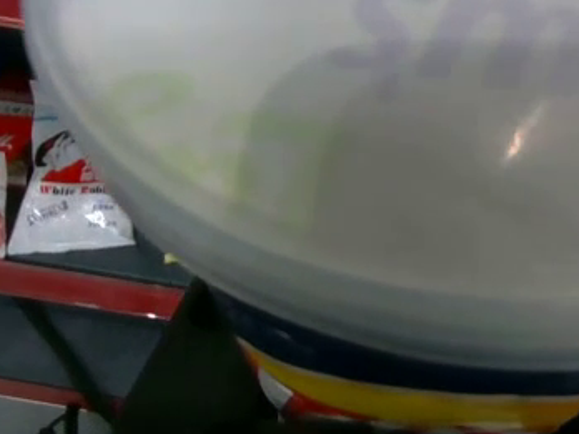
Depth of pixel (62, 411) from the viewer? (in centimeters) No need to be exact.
approx. 101 centimeters
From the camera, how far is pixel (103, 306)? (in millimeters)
approx. 662 millimeters
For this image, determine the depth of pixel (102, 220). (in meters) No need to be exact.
approx. 0.64 meters
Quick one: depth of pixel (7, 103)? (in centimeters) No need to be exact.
approx. 73 centimeters
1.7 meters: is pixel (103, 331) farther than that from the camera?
no
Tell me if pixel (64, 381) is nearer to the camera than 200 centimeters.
yes
